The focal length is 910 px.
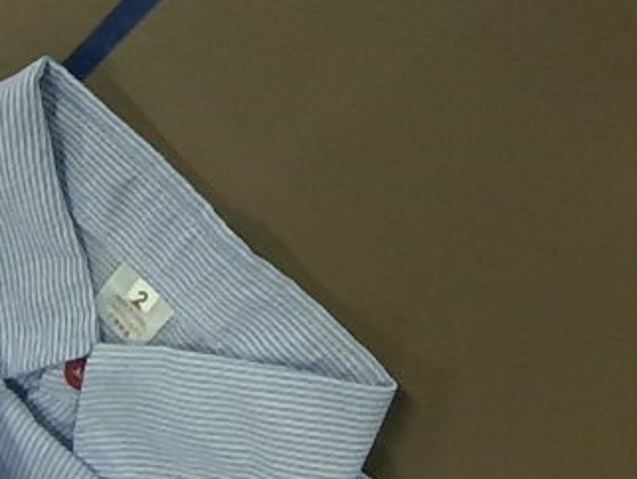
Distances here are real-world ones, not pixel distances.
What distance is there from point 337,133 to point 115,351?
10.9cm

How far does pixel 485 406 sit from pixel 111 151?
150 millimetres

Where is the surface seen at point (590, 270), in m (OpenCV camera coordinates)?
(0.083, 0.009, 0.292)

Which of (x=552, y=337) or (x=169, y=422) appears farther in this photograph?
(x=169, y=422)

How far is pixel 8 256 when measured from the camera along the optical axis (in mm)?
325

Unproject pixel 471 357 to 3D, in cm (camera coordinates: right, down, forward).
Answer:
(4.9, 3.7, 30.4)

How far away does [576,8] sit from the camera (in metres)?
0.278

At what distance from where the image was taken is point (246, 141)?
0.305m

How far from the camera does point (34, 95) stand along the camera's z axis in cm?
30.5

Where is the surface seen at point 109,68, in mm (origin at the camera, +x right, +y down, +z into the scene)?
(-72, -59, 308)

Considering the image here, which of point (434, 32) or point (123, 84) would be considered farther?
point (123, 84)

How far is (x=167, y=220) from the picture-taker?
313mm

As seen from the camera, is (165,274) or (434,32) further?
(165,274)

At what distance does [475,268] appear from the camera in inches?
11.75

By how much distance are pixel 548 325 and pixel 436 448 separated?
0.055 meters

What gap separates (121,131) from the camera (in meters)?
0.308

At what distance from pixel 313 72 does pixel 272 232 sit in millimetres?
56

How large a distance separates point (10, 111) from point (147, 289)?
7.8 centimetres

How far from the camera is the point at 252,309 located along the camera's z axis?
31.2 cm

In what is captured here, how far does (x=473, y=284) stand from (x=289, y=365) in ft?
0.218

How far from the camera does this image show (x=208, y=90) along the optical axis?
0.303 metres
